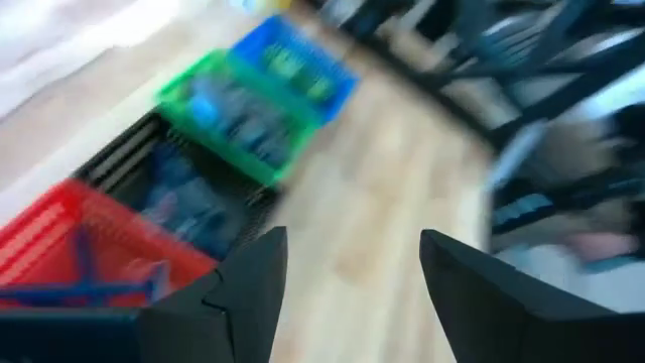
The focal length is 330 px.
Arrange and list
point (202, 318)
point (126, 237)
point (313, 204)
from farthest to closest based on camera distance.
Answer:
point (313, 204), point (126, 237), point (202, 318)

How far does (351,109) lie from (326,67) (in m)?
0.100

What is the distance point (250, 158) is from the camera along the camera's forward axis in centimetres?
35.3

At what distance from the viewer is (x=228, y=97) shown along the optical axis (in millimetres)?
375

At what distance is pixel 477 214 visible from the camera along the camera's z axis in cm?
55.7

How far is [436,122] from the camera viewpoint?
620 millimetres

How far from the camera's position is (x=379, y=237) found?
43.7 cm

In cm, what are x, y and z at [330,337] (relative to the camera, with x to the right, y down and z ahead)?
(0.5, 16.3, 34.8)

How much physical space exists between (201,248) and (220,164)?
3.87 inches

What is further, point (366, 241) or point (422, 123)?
point (422, 123)

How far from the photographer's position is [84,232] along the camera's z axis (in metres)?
0.280

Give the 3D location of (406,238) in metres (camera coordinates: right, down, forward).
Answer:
(0.114, 0.076, 0.459)

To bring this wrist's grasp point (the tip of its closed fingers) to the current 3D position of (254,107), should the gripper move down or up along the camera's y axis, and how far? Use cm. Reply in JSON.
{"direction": "up", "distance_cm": 11.1}

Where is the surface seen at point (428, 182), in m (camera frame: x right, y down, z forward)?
(0.169, -0.004, 0.533)

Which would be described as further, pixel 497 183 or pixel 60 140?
pixel 497 183

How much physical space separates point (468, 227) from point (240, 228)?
1.216 feet

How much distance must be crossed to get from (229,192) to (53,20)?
0.268m

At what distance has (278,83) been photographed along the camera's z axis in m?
0.435

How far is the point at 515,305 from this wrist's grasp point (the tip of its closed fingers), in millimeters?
55

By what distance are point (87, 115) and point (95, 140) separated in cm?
3.0

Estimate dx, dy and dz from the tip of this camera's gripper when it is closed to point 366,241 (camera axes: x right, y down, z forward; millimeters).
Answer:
(43, 55, 314)

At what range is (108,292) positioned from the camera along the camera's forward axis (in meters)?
0.271

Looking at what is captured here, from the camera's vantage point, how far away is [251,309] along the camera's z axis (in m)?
0.069

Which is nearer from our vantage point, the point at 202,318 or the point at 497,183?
the point at 202,318

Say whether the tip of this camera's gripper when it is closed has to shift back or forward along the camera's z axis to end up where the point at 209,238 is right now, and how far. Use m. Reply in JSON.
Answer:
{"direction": "forward", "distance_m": 0.216}

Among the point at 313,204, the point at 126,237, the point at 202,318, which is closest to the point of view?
the point at 202,318
